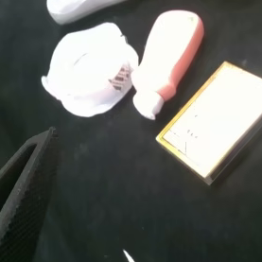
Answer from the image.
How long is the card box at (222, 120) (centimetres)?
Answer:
Somewhere around 9.5 cm.
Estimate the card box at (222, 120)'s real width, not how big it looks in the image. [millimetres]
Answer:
That'd be about 65 mm.
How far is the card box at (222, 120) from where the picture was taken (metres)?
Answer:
0.255 m.
